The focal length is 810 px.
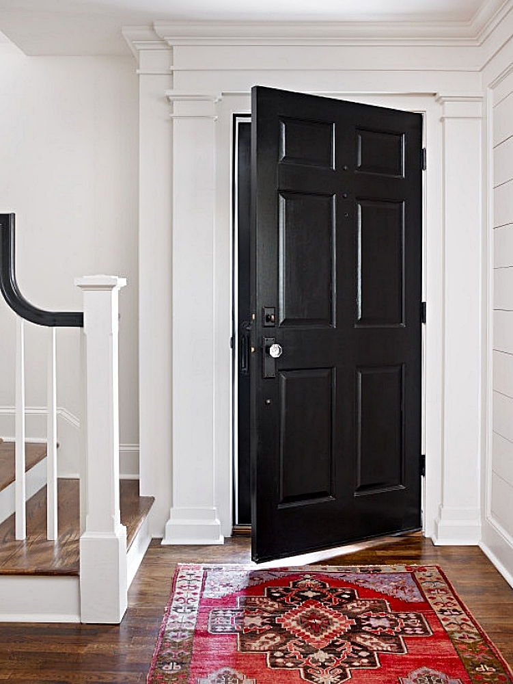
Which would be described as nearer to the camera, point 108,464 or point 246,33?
point 108,464

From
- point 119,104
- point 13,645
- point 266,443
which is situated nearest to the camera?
point 13,645

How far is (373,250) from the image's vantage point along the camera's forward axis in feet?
12.7

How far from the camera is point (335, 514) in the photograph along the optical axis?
3.81 meters

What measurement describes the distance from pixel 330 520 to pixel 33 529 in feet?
4.43

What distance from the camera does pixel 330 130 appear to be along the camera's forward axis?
12.2 ft

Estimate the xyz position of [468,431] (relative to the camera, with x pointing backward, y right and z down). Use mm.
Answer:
(-4090, 1073, 450)

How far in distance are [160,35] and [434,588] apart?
288 centimetres

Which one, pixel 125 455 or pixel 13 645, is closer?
pixel 13 645

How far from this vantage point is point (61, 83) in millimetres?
4500

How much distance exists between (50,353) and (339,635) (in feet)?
5.00

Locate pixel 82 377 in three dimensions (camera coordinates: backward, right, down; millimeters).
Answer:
(-3102, -667, 135)

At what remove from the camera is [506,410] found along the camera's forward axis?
3.69 meters

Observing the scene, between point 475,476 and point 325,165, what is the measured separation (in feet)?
5.67

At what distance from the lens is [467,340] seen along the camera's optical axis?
4086mm

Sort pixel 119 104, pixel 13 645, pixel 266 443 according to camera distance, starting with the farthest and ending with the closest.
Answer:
1. pixel 119 104
2. pixel 266 443
3. pixel 13 645

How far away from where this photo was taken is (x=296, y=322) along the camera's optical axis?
369 centimetres

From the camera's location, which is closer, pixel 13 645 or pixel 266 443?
pixel 13 645

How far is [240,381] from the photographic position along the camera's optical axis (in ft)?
13.8

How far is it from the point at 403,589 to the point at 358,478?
2.08 ft

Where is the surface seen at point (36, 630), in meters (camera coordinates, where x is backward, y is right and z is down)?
(-3.00, -0.82, 1.07)

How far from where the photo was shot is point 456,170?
13.3 feet

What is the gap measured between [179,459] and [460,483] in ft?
4.67
